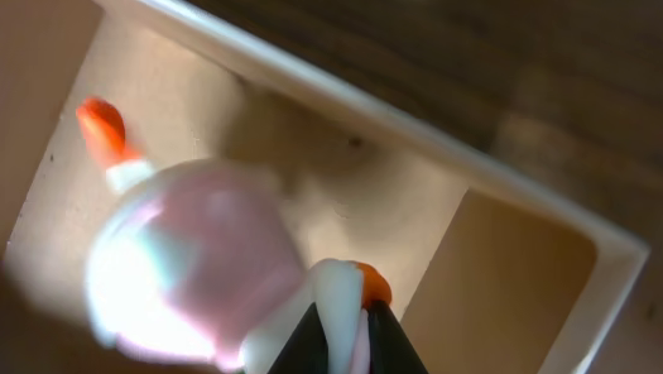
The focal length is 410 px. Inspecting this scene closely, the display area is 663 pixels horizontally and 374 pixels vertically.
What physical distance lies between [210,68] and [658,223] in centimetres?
24.5

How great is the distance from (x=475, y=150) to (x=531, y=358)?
0.105 meters

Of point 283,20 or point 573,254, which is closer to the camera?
point 573,254

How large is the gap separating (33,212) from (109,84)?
0.065m

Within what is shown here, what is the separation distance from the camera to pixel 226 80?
7.10 inches

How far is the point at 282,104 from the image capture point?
0.185 m

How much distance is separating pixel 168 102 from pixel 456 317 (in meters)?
0.151

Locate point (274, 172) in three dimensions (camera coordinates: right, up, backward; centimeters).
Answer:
(-2.6, 0.7, -18.9)

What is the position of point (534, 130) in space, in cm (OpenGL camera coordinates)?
(10.2, 2.8, -20.1)

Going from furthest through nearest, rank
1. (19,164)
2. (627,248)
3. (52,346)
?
(52,346) → (19,164) → (627,248)

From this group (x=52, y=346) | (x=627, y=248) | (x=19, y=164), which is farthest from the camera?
(x=52, y=346)

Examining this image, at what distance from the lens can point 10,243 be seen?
0.595ft

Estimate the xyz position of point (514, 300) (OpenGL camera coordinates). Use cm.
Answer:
(6.1, -3.8, -13.5)

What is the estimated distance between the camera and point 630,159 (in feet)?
0.685

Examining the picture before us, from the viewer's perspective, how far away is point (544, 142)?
0.663 ft

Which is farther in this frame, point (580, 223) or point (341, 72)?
point (341, 72)

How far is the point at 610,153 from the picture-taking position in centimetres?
20.7

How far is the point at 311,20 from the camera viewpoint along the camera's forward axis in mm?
181

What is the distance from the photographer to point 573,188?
0.208 metres

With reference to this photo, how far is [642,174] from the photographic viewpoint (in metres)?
0.211

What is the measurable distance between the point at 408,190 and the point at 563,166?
83mm

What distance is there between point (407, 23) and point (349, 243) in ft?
0.348

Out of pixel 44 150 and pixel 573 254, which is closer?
pixel 573 254
